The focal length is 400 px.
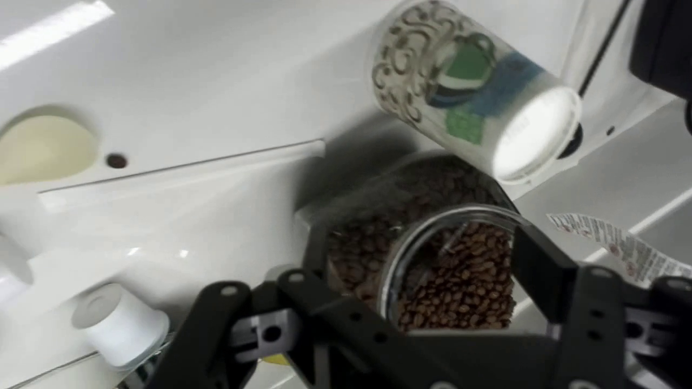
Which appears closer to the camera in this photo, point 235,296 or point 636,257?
point 235,296

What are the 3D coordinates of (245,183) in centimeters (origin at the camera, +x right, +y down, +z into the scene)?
(-7.5, -1.0, 28.8)

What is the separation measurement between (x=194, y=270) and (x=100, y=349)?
0.081 m

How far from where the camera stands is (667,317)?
109 millimetres

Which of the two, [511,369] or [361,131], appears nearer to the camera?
[511,369]

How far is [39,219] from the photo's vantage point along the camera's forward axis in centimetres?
23.5

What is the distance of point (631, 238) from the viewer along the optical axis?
12.21 inches

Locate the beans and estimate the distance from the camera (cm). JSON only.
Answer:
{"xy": [465, 287], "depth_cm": 31.2}

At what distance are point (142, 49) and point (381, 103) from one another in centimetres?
15.3

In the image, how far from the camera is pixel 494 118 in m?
0.203

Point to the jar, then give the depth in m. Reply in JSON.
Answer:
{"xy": [407, 245], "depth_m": 0.219}

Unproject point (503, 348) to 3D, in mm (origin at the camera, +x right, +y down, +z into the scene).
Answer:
(36, 35, 91)

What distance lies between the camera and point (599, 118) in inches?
17.90

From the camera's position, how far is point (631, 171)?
0.468 m

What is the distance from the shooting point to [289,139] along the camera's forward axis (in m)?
0.282

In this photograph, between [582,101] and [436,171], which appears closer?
[436,171]

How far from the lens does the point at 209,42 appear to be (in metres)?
0.218

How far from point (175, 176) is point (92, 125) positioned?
0.056m

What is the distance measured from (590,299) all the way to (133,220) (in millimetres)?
263
